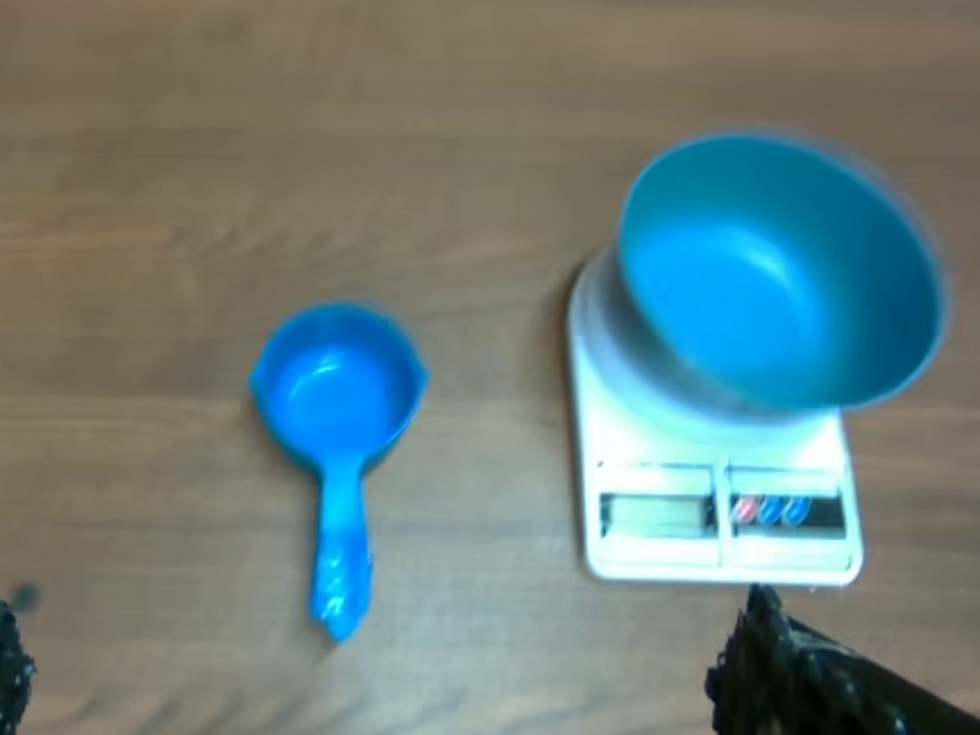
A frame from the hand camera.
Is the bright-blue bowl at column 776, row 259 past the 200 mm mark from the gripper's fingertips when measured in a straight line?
yes
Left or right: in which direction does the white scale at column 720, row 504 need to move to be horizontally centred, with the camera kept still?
left
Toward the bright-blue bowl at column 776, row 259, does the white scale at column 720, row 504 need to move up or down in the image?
up
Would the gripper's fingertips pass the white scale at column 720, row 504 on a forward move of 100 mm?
no
